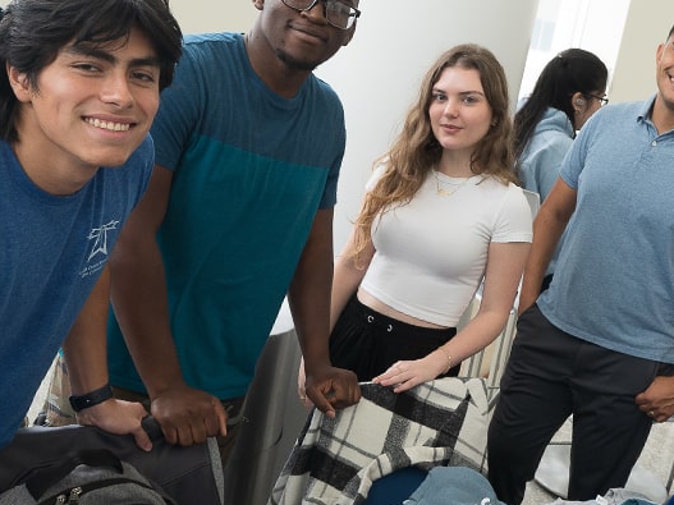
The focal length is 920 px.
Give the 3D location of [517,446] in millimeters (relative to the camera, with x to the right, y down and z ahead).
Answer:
(543, 587, 2714)

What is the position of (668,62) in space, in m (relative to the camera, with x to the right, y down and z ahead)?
(0.95, -0.55, 2.59)

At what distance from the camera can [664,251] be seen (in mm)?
2507

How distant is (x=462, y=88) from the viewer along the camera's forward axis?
255 cm

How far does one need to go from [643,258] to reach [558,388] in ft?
1.53

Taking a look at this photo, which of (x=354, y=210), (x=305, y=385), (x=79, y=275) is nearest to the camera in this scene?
(x=79, y=275)

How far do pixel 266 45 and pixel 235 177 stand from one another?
291 millimetres

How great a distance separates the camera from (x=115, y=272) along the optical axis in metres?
1.95

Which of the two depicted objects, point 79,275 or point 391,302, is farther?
point 391,302

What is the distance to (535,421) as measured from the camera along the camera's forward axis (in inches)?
106

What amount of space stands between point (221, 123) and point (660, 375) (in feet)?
4.85

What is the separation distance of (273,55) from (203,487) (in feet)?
3.04

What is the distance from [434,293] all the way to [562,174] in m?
0.64

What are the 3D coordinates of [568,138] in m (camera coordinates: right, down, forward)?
(0.96, -0.47, 3.75)

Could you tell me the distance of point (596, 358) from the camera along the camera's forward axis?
2.59 meters

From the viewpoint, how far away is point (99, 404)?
1865mm

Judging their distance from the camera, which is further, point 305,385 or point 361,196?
point 361,196

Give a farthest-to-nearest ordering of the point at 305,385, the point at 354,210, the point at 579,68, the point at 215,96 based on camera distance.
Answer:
1. the point at 579,68
2. the point at 354,210
3. the point at 305,385
4. the point at 215,96

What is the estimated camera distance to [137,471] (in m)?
1.77

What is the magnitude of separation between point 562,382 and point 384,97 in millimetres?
1260

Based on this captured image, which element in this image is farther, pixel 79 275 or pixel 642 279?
pixel 642 279

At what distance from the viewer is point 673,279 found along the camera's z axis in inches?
99.0

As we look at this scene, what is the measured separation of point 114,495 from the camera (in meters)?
1.62
